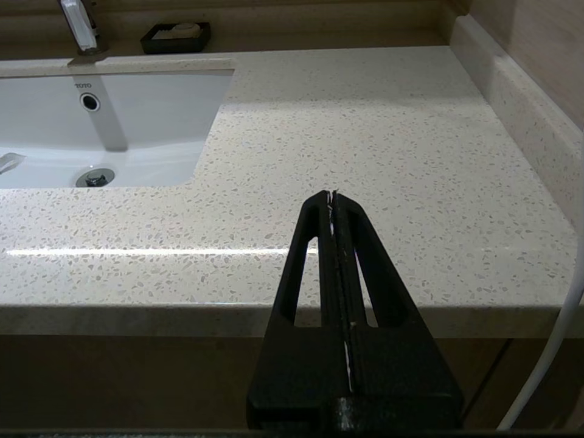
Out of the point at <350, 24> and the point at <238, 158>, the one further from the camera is the point at <350, 24>.
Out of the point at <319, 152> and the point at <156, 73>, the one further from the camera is the point at <156, 73>.
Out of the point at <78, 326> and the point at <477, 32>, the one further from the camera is the point at <477, 32>.
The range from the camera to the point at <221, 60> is 55 cm.
